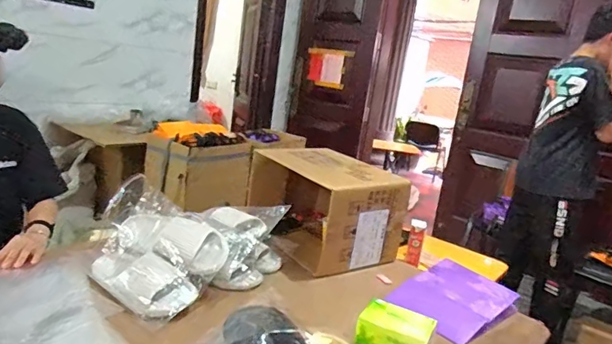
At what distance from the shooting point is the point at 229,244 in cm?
96.4

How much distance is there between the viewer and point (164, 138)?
2068 millimetres

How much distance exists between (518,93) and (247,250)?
2.16m

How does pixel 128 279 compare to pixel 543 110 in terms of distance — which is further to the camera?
pixel 543 110

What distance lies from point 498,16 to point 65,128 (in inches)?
99.07

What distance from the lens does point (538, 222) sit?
1772 mm

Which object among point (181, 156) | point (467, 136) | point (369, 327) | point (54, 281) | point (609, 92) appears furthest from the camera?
point (467, 136)

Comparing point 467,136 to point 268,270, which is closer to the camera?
point 268,270

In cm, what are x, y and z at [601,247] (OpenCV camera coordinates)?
(127.2, 32.5, 193.2)

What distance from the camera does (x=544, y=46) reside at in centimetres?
250.5

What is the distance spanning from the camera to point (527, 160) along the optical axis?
1.75 m

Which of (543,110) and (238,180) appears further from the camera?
(238,180)

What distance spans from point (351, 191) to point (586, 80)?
42.12 inches

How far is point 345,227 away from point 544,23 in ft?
6.84

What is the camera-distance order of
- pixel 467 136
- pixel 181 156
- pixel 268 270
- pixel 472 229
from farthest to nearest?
1. pixel 467 136
2. pixel 472 229
3. pixel 181 156
4. pixel 268 270

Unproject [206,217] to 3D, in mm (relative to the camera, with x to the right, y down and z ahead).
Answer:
(-237, 108, 1065)

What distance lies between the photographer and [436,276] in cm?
108.8

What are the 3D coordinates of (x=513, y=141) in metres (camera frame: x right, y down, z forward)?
(1.219, -0.181, 2.641)

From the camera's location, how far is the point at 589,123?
159.1 cm

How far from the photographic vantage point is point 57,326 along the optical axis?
0.75 metres

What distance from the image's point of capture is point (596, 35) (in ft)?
5.29

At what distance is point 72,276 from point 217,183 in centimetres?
114.0

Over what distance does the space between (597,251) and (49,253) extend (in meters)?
2.05
